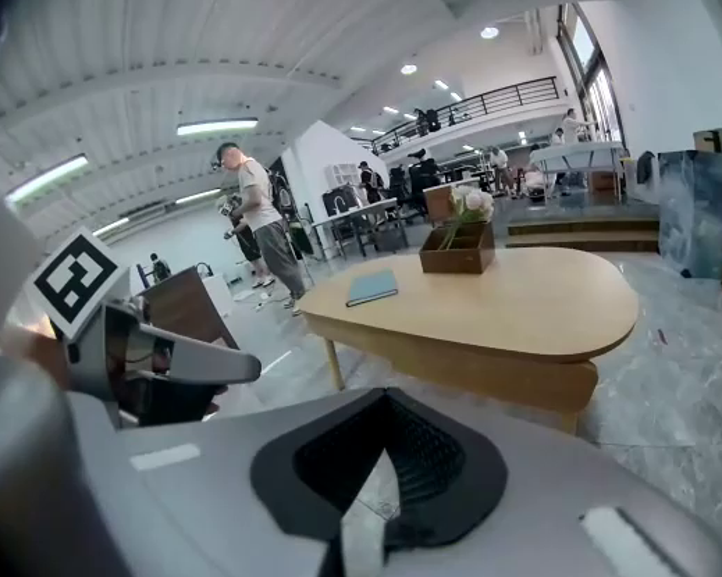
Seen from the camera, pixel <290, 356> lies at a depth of 128.1 cm.
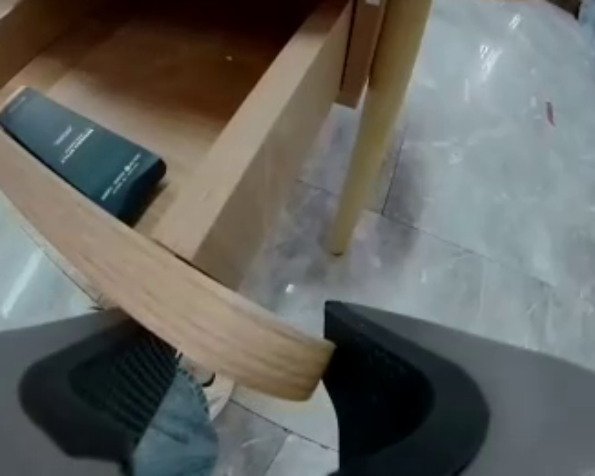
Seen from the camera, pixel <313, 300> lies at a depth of 47.5 cm.
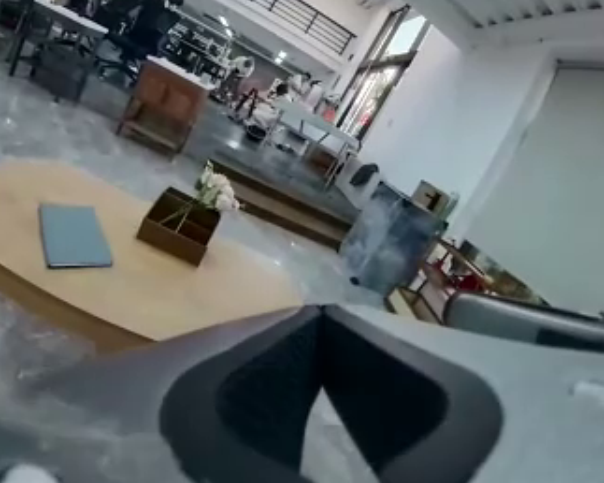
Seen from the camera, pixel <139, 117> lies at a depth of 224.6 cm.
